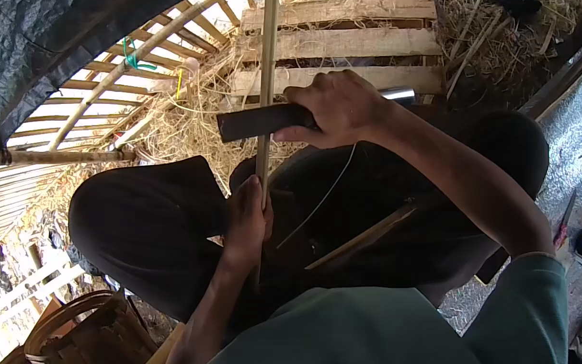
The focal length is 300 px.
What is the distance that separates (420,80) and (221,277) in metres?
0.66

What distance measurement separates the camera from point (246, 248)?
13.91 inches

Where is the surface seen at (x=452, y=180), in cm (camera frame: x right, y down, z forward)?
(17.7, 0.0, 28.6)

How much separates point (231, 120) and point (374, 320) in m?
0.27

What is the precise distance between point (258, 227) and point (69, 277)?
5.948 feet

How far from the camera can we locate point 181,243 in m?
0.37

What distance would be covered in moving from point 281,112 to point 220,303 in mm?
253

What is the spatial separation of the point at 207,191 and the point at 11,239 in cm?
253.3

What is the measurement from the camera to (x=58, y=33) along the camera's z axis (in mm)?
367

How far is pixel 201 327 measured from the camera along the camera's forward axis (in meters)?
0.35

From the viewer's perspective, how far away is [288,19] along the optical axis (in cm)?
79.6

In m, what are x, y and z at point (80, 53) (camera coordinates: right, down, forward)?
(-0.495, -0.314, 0.524)

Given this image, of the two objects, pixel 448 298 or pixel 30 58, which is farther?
pixel 448 298

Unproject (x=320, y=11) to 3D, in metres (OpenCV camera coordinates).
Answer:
(0.104, -0.503, 0.768)

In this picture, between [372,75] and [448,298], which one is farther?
[372,75]

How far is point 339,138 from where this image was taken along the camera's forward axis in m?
0.33

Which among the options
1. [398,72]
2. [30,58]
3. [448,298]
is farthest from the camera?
[398,72]

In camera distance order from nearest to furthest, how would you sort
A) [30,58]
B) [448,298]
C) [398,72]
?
[30,58] < [448,298] < [398,72]

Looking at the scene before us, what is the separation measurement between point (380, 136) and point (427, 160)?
0.06m

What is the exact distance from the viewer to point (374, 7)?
70.9 centimetres

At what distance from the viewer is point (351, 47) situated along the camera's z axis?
74.9 centimetres

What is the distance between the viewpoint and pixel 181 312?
1.177 ft
